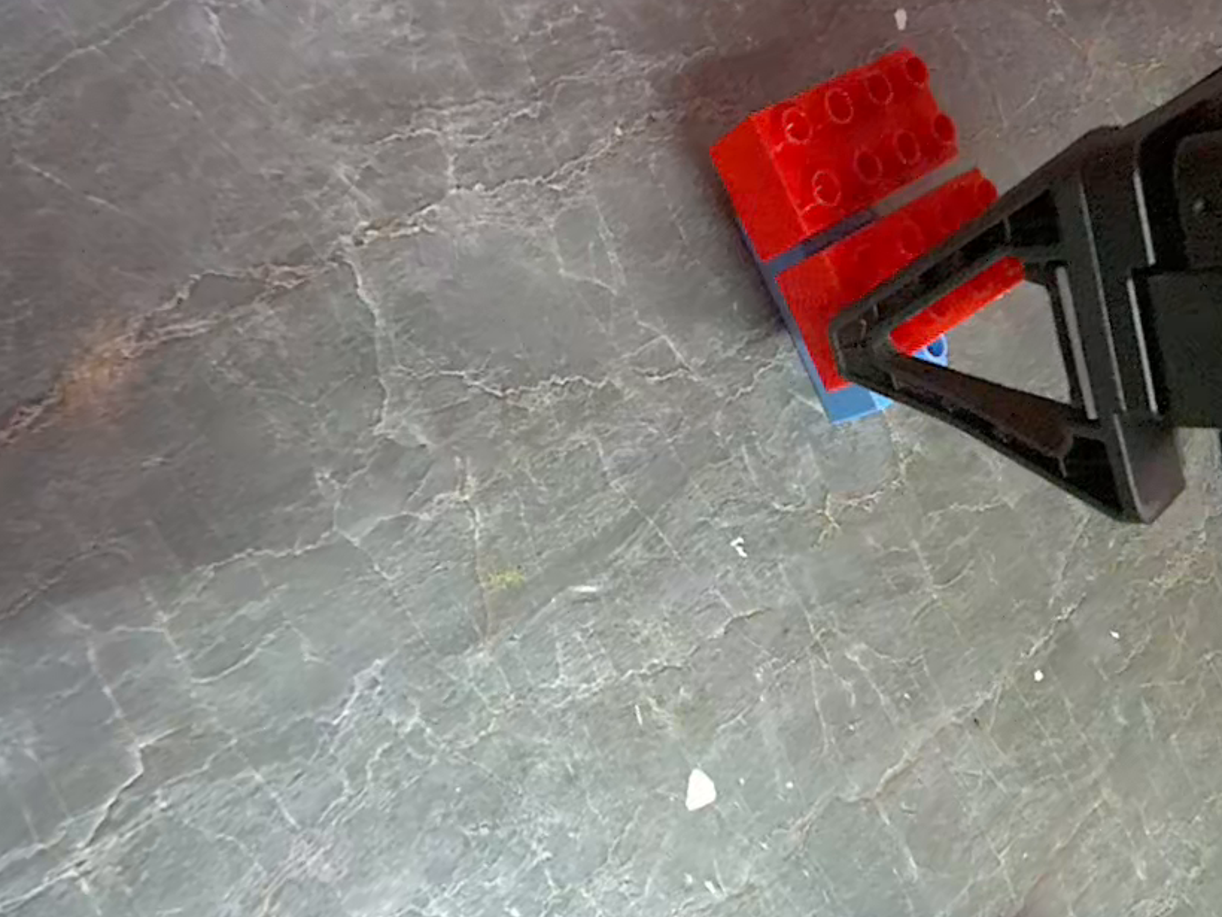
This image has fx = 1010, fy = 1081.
* **gripper opening for the red lego brick at <856, 136>:** 32 millimeters
* **depth to the red lego brick at <856, 136>:** 262 millimeters
* **max dimension of the red lego brick at <856, 136>:** 62 millimeters
